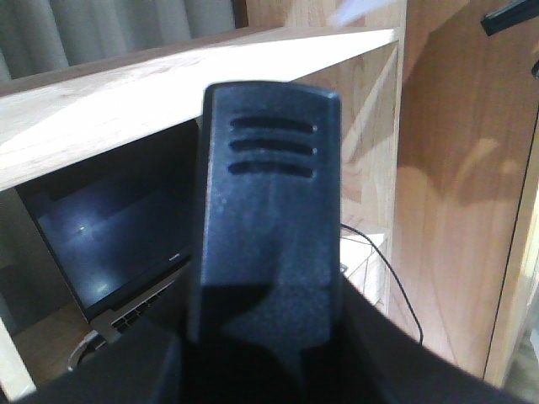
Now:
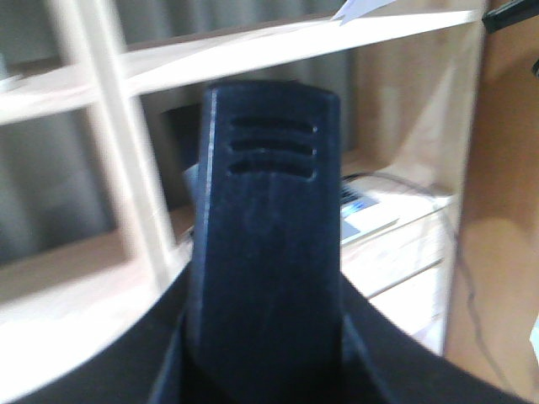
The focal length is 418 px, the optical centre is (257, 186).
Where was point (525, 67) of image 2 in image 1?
[442, 87]
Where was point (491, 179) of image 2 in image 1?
[416, 205]
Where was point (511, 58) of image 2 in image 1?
[426, 78]
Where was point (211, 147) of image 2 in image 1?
moved
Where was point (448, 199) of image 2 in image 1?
[382, 235]
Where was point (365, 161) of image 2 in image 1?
hidden
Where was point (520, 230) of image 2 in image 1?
[452, 254]
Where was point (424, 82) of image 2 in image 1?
[341, 109]
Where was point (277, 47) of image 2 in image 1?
[189, 88]
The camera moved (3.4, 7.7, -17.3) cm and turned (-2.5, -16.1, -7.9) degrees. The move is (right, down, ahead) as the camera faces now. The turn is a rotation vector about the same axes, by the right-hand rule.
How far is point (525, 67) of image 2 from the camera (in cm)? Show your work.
In image 1: (442, 87)
Lens distortion: small
Corrected for the turn = (442, 87) rotated by (2.5, 16.1, 7.9) degrees = (628, 87)
Parallax in x = 628 - 525 = 103 px
Pixels from centre = 628 - 257 = 371 px
Depth = (focal length × move right - pixels from centre × move ahead) / parallax = (418 × 3.4 - 371 × (-17.3)) / 103 = (1421.2 - (-6418.3)) / 103 = 7839.5 / 103 = 76.1 cm
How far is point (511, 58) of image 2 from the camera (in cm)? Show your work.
In image 1: (426, 78)
Lens distortion: small
Corrected for the turn = (426, 78) rotated by (2.5, 16.1, 7.9) degrees = (607, 75)
Parallax in x = 607 - 511 = 96 px
Pixels from centre = 607 - 257 = 350 px
Depth = (focal length × move right - pixels from centre × move ahead) / parallax = (418 × 3.4 - 350 × (-17.3)) / 96 = (1421.2 - (-6055)) / 96 = 7476.2 / 96 = 77.9 cm
